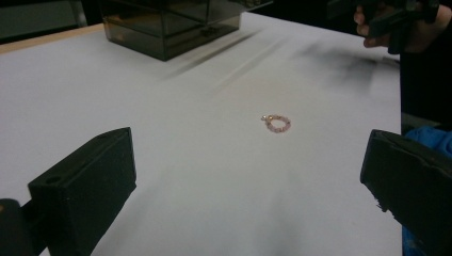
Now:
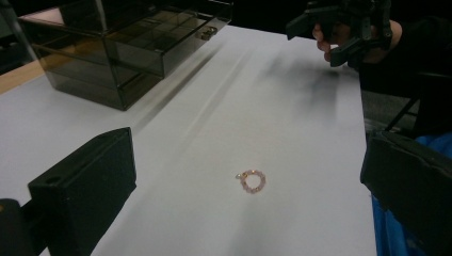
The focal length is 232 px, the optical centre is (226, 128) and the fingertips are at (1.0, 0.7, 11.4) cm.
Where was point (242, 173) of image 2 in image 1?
[267, 116]
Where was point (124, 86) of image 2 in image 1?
[169, 38]
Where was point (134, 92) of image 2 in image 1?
[177, 49]
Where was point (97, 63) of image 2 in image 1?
[150, 12]
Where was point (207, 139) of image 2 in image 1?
[237, 89]
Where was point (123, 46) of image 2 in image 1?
out of view
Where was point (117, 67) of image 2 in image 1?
[166, 16]
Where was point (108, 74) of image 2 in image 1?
[157, 22]
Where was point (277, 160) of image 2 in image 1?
[304, 113]
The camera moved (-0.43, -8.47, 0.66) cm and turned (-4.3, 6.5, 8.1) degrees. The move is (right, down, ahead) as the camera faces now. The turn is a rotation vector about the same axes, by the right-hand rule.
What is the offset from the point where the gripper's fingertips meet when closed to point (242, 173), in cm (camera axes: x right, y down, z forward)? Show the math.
In image 1: (267, 116)
Lens distortion: small
Without the rotation = (267, 116) rotated by (4.3, -6.5, -8.1) degrees = (237, 95)
Disparity in y = 95 − 173 = -78 px
Pixels from centre = 95 − 128 = -33 px
Depth = (focal length × move down − pixels from centre × move ahead) ÷ disparity = (232 × (-8.47) − (-33) × 0.66) ÷ (-78) = (-1965.04 − (-21.78)) ÷ (-78) = -1943.26 ÷ (-78) = 24.9 cm
Right of the camera = (x − centre x) × depth ÷ focal length = (242 − 226) × 24.9 ÷ 232 = 1.7 cm
Down from the camera = (y − centre y) × depth ÷ focal length = (173 − 128) × 24.9 ÷ 232 = 4.8 cm
From the fingertips = (right, down, depth) − fingertips = (1.7, 4.8, 24.9) − (1.0, 0.7, 11.4) = (0.7, 4.1, 13.5) cm
Between the fingers? no
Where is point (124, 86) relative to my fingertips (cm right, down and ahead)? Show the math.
In image 1: (169, 38)
Lens distortion: small
Without the rotation = (169, 38) rotated by (4.3, -6.5, -8.1) degrees = (123, 25)
Disparity in y = 25 − 86 = -61 px
Pixels from centre = 25 − 128 = -103 px
Depth = (focal length × move down − pixels from centre × move ahead) ÷ disparity = (232 × (-8.47) − (-103) × 0.66) ÷ (-61) = (-1965.04 − (-67.98)) ÷ (-61) = -1897.06 ÷ (-61) = 31.1 cm
Right of the camera = (x − centre x) × depth ÷ focal length = (124 − 226) × 31.1 ÷ 232 = -13.7 cm
Down from the camera = (y − centre y) × depth ÷ focal length = (86 − 128) × 31.1 ÷ 232 = -5.6 cm
From the fingertips = (right, down, depth) − fingertips = (-13.7, -5.6, 31.1) − (1.0, 0.7, 11.4) = (-14.7, -6.3, 19.7) cm
Between the fingers? no
